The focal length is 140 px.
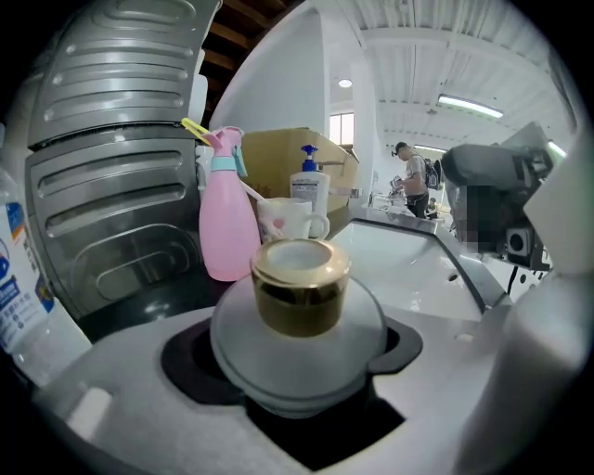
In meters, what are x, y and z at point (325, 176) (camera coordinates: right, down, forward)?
(0.063, -0.126, 0.280)

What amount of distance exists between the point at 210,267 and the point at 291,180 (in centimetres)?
24.6

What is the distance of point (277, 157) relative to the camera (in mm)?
414

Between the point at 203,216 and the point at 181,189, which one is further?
the point at 181,189

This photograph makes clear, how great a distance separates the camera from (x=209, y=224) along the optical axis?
15.0 cm

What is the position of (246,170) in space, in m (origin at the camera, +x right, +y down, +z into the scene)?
(-0.191, -0.256, 0.500)

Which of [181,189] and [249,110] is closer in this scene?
[181,189]

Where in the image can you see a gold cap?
[299, 282]

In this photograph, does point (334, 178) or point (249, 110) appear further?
point (249, 110)

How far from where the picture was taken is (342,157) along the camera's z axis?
52.0cm

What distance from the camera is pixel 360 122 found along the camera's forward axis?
131.9cm

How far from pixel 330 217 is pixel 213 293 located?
472 millimetres

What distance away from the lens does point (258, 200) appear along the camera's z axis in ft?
0.772

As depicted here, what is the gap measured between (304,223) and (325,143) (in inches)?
12.70

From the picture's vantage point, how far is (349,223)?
500 millimetres

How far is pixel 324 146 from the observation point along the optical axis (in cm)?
39.5

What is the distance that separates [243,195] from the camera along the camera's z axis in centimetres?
17.4

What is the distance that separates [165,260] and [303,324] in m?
0.483
